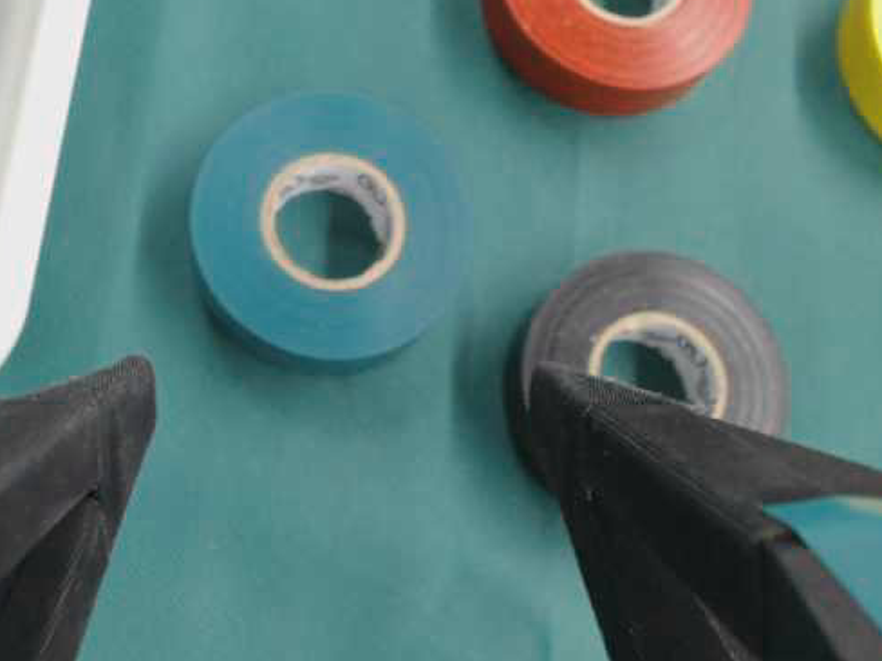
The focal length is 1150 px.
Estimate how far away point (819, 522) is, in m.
0.10
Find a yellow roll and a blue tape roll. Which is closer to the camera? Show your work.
Yellow roll: at (873, 26), depth: about 33.0 cm
Blue tape roll: at (302, 143), depth: about 29.5 cm
Depths: 29.5 < 33.0
Closer to the camera: blue tape roll
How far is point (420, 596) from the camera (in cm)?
28.5
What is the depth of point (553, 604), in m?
0.29
